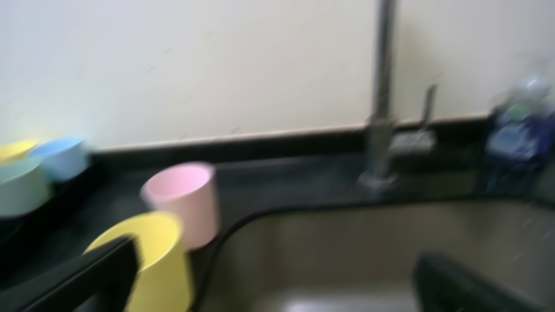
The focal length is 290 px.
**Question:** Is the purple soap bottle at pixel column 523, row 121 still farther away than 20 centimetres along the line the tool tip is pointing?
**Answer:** Yep

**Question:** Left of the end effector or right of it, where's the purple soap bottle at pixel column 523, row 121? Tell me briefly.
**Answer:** From what I can see, right.

